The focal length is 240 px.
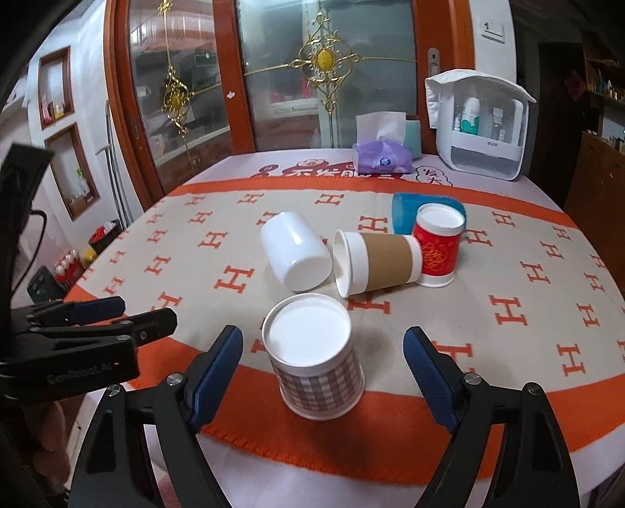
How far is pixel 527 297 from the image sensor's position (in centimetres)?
22.7

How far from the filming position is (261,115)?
2.445 ft

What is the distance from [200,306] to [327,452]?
22.1 cm

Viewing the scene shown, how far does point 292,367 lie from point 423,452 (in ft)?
0.430

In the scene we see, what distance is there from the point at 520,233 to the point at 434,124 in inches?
19.24

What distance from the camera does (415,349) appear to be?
0.102 metres

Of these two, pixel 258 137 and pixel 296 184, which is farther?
pixel 258 137

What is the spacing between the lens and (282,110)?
0.725 metres

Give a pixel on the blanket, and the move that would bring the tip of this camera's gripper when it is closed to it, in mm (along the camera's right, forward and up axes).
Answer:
[250, 250], offset (-108, 214, 63)

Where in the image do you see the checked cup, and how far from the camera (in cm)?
(318, 362), 12.1 cm

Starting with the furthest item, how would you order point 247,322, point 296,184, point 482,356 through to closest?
point 296,184 → point 247,322 → point 482,356

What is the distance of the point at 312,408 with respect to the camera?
0.155 meters

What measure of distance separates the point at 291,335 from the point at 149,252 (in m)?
0.401

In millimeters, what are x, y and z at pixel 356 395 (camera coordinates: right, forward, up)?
(26, 168, -99)

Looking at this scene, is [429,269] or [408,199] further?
[408,199]

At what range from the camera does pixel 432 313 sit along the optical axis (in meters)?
0.234

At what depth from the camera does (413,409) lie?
0.164 m

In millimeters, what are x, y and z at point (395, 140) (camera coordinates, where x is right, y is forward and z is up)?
(177, 512, 317)

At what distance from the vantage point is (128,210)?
1.129 m
